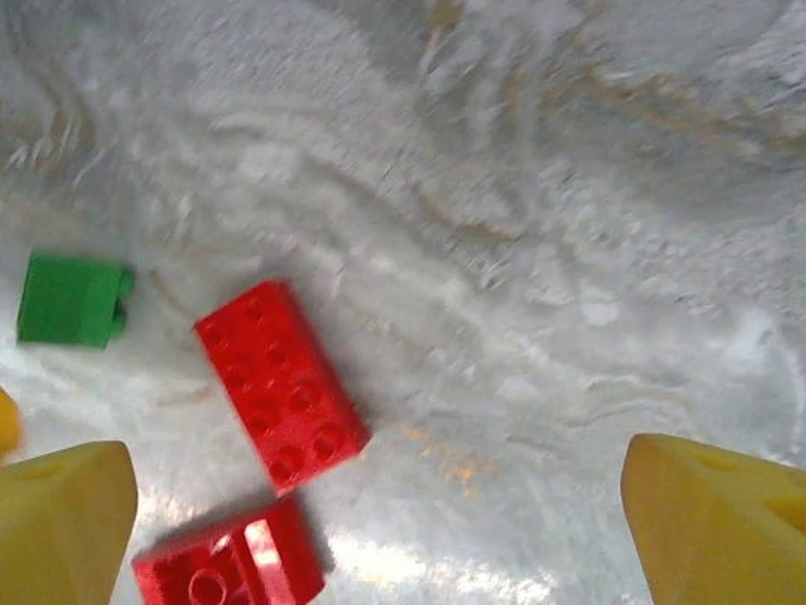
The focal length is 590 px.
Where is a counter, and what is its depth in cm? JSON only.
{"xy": [567, 187], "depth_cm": 19.4}
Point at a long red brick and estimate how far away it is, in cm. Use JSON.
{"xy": [282, 385], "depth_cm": 18.9}
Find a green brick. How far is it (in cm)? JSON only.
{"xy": [72, 301], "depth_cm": 20.3}
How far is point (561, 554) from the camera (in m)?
0.187
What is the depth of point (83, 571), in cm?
7.9
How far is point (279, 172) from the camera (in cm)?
21.5
